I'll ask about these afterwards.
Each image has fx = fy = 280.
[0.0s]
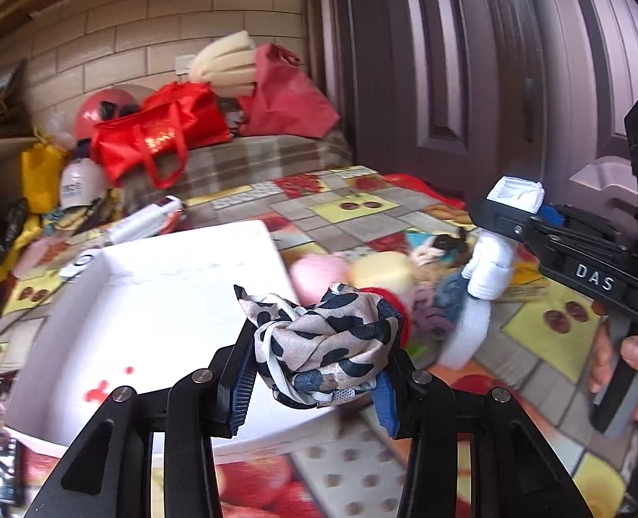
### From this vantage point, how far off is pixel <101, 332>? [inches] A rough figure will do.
9

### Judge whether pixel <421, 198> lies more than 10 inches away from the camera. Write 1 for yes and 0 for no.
1

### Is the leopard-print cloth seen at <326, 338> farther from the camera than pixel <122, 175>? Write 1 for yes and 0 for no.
0

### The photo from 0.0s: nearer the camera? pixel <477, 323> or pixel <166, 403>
pixel <166, 403>

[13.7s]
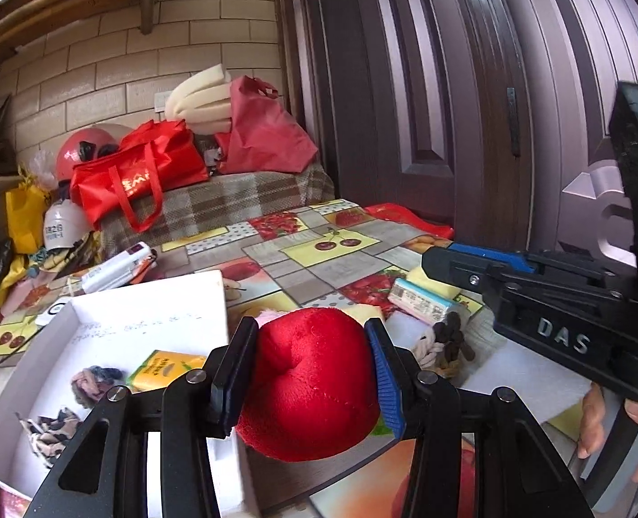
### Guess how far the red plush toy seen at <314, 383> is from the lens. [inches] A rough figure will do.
3

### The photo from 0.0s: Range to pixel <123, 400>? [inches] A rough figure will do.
2

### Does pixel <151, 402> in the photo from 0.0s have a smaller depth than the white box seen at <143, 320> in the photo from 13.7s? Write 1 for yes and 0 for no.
1

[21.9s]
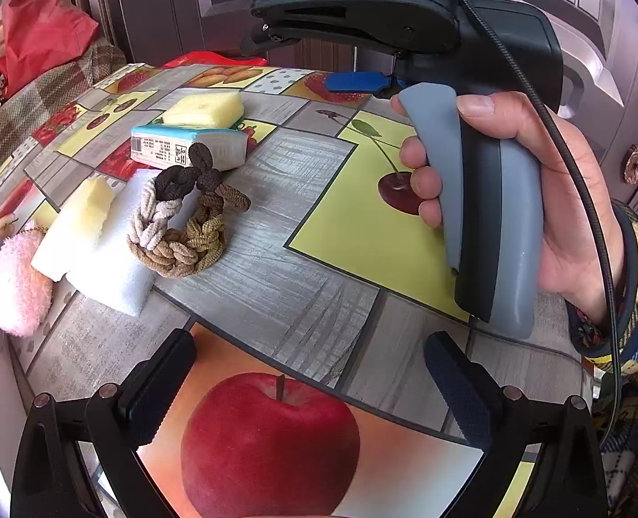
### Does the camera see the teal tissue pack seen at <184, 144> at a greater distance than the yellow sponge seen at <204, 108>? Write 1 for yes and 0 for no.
0

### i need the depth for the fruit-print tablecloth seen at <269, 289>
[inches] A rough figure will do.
5

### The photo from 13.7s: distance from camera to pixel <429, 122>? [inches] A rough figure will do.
28

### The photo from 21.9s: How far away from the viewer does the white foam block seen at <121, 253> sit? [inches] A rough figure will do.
5

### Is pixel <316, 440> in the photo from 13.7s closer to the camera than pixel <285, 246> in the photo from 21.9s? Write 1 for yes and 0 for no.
1

